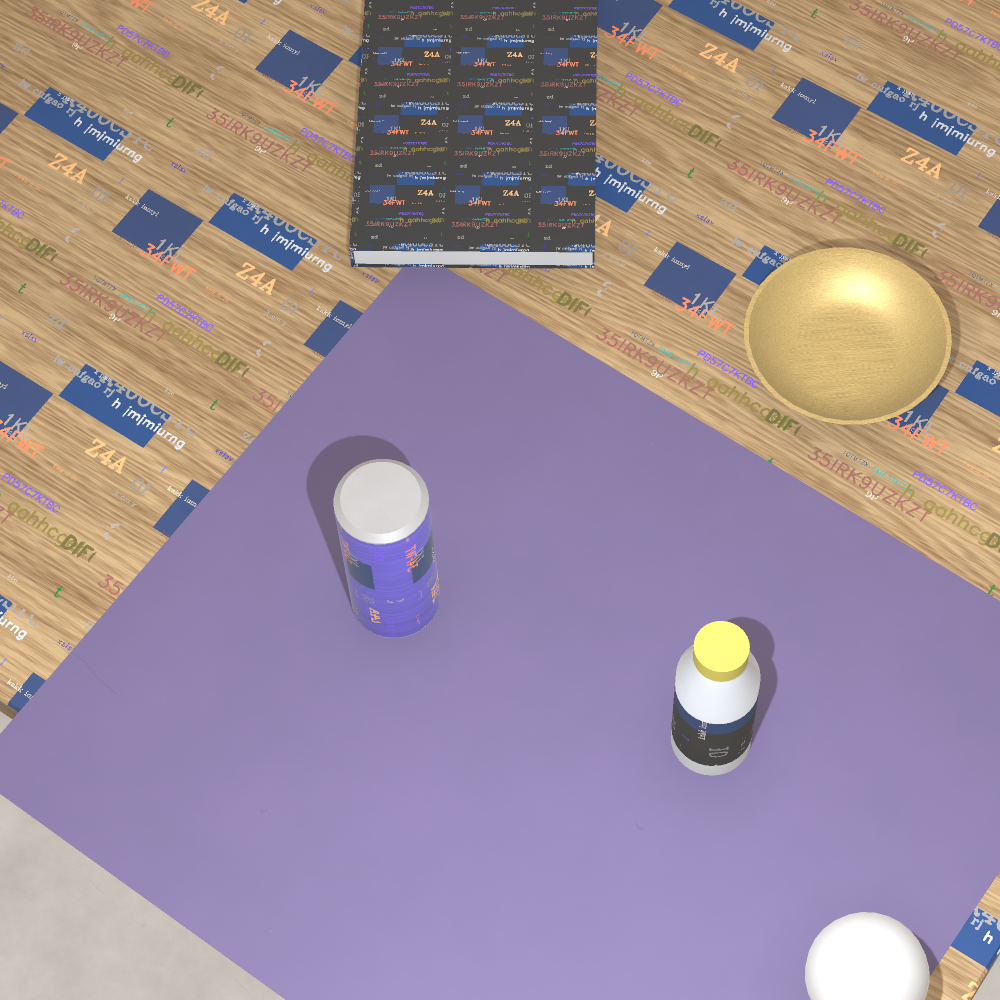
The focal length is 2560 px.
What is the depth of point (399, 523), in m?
1.405
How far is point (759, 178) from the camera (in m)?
1.664
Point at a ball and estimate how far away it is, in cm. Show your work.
Position in the image: (866, 961)
Edge pixels: (808, 956), (925, 956)
Size in pixels = 925 - 808 = 117 px
Physical size ≈ 6.2 cm
Distance from the camera = focal length × physical size / size in pixels = 2560 × 6.2 / 117 = 135.7 cm
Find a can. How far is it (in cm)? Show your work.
Position in the image: (388, 547)
Edge pixels: (342, 555), (433, 542)
Size in pixels = √((433 - 342)² + (555 - 542)²) = 92 px
Physical size ≈ 5.2 cm
Distance from the camera = focal length × physical size / size in pixels = 2560 × 5.2 / 92 = 144.7 cm
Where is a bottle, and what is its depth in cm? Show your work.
Position in the image: (715, 700)
Edge pixels: (674, 693), (756, 702)
Size in pixels = √((756 - 674)² + (702 - 693)²) = 82 px
Physical size ≈ 4.5 cm
Distance from the camera = focal length × physical size / size in pixels = 2560 × 4.5 / 82 = 140.5 cm
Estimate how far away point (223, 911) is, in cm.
144.5
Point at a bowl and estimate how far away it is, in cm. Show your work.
Position in the image: (847, 336)
Edge pixels: (744, 336), (950, 336)
Size in pixels = 950 - 744 = 206 px
Physical size ≈ 12.6 cm
Distance from the camera = focal length × physical size / size in pixels = 2560 × 12.6 / 206 = 156.6 cm
